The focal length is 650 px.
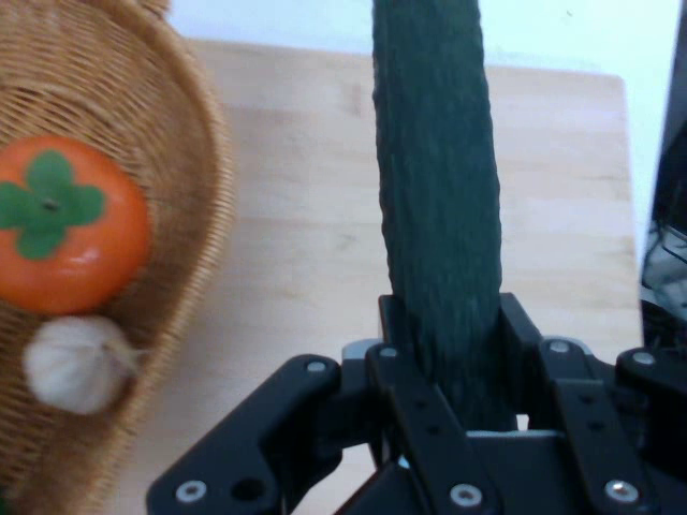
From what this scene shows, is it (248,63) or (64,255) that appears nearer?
(64,255)

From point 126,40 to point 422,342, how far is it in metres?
0.27

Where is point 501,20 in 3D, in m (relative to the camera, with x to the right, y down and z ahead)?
(0.112, -0.168, 0.465)

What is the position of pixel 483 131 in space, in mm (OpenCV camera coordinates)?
(39, -35, 181)

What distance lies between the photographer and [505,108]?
1.435 feet

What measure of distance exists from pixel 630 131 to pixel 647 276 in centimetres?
56.5

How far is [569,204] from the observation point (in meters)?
0.43

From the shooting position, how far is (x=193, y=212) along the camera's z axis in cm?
35.3

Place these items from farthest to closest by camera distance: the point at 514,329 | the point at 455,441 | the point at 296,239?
the point at 296,239, the point at 514,329, the point at 455,441

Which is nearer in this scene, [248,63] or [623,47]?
[248,63]

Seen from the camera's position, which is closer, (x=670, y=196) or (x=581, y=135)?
(x=581, y=135)

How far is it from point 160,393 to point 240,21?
0.804 ft

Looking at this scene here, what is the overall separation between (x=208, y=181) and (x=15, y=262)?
97 millimetres

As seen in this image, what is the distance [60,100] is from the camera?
0.38m

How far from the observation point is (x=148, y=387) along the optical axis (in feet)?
0.95

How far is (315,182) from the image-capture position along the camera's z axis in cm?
40.5

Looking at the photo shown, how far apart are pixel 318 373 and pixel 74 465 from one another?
0.23 m

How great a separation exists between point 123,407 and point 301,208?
0.16 meters

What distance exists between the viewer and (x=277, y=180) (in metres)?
0.40

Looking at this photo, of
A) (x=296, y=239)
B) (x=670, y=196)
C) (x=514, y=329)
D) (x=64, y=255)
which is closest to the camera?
(x=514, y=329)

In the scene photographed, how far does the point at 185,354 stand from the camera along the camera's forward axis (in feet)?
1.22

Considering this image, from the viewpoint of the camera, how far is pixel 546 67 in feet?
1.52

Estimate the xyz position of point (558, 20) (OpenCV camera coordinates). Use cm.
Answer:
(15.4, -17.0, 47.2)
